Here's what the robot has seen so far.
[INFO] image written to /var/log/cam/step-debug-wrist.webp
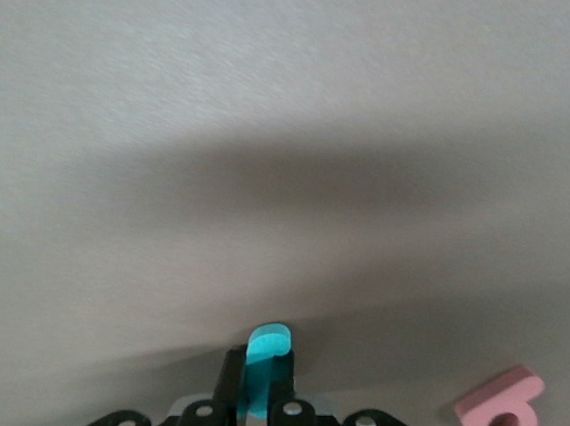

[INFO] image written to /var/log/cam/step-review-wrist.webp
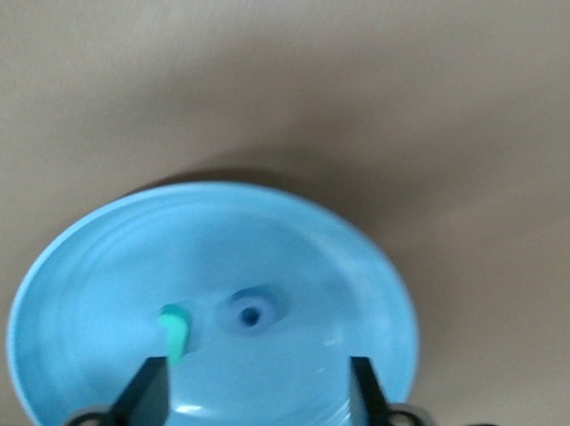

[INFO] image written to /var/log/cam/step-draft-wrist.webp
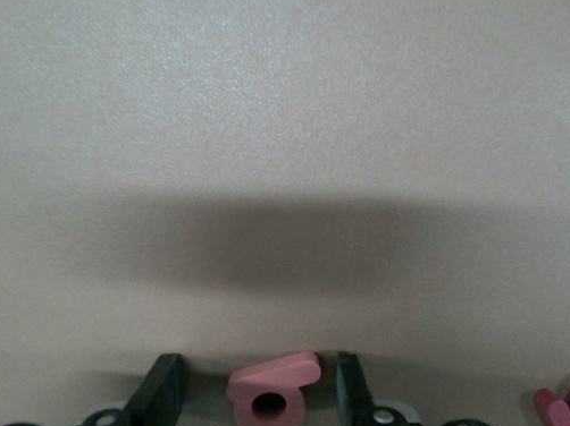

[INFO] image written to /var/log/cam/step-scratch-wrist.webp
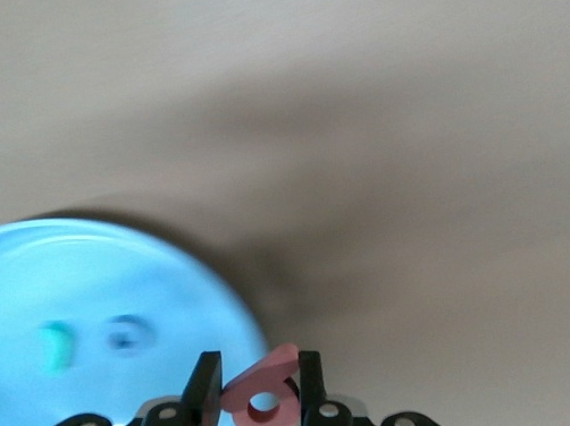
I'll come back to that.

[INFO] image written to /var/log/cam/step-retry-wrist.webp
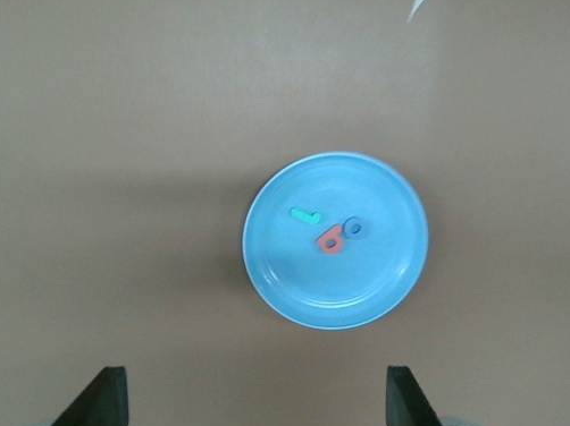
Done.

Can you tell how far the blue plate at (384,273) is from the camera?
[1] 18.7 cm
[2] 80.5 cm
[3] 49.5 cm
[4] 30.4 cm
[3]
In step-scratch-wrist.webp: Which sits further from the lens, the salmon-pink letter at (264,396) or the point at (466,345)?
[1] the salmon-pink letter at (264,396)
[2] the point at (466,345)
[2]
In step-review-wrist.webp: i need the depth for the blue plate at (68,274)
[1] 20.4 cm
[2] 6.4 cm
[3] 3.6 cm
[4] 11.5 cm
[1]
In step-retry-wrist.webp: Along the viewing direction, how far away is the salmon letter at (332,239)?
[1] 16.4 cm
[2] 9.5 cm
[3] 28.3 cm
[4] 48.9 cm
[4]
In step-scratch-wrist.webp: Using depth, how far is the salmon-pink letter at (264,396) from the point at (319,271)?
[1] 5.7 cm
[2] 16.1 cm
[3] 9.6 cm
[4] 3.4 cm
[3]
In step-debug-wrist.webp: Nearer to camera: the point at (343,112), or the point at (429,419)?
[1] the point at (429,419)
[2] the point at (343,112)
[2]
